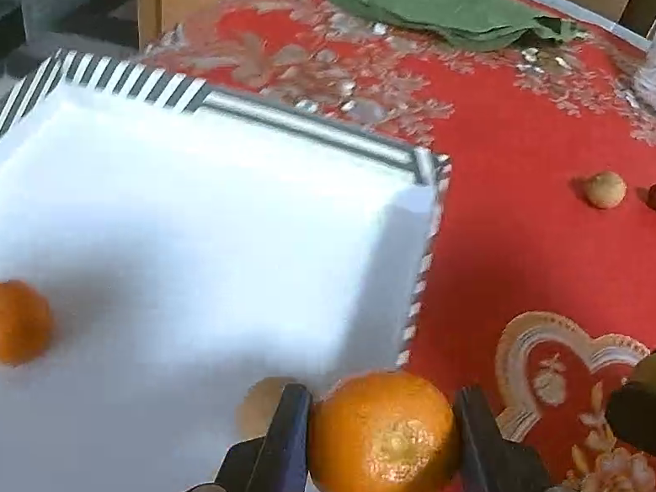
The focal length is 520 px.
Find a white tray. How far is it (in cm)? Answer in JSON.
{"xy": [186, 200], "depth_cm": 22.9}
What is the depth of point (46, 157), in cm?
22.4
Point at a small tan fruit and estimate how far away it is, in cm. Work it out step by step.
Pixel: (259, 403)
Endpoints: (239, 436), (281, 376)
Span in the image = √((281 − 239)² + (436 − 376)²) = 73 px
Physical span ≈ 2.4 cm
Depth = focal length × physical span ÷ span in the image = 520 × 2.4 ÷ 73 = 17.1 cm
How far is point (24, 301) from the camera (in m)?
0.155
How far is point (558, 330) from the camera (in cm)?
23.8
